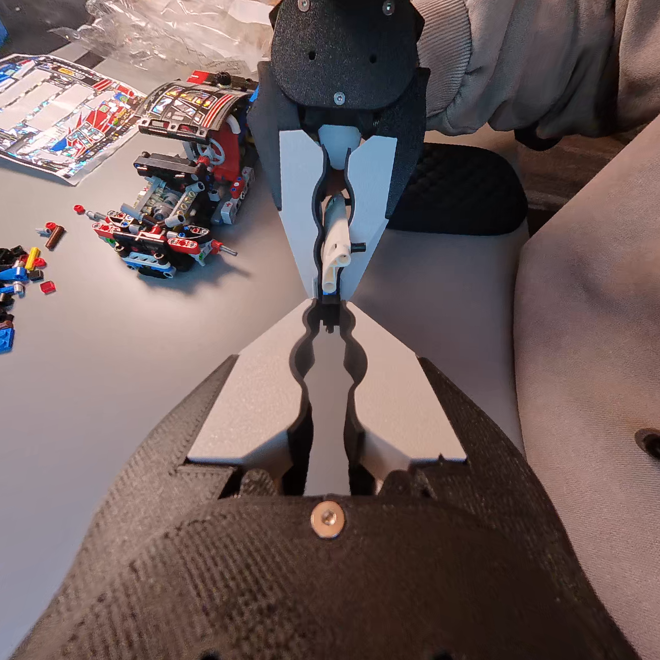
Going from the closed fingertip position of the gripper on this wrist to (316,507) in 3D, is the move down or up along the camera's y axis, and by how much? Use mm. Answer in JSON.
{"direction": "down", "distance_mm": 48}

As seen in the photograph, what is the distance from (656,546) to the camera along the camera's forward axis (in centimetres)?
12.7

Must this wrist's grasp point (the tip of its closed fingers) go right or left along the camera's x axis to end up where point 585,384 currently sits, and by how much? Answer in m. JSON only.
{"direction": "right", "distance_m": 0.157}

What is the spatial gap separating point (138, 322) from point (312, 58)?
0.687 feet

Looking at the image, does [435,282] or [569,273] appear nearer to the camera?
[569,273]

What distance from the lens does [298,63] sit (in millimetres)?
138

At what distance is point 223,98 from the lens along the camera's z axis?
0.24 m

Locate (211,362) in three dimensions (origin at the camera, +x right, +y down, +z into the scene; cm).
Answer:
(-8.9, 2.5, 20.8)

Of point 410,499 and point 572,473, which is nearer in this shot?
point 410,499

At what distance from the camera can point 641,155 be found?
0.17 meters

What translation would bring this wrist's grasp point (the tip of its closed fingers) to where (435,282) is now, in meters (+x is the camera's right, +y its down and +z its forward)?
(0.098, -0.030, 0.103)

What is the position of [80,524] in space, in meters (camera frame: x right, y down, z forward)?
(-0.144, 0.112, 0.160)

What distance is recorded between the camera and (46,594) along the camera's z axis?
146 millimetres

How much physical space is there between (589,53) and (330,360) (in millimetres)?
338

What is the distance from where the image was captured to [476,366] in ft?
0.72

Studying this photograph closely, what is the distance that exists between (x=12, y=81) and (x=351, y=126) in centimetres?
43.1

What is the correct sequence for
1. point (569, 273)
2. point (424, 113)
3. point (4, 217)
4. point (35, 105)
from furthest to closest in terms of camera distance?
point (35, 105)
point (4, 217)
point (569, 273)
point (424, 113)

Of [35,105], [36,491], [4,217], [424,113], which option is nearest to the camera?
[424,113]

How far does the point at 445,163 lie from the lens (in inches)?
11.82

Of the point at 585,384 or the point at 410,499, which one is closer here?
the point at 410,499

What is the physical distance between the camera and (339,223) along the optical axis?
0.16m

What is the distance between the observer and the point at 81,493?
16.7 centimetres

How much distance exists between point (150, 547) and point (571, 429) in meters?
0.22

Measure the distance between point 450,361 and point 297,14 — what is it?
0.23 meters

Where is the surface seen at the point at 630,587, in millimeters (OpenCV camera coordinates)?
(141, 121, 130)

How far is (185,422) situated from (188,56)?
503 millimetres

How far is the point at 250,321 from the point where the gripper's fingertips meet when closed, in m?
0.10
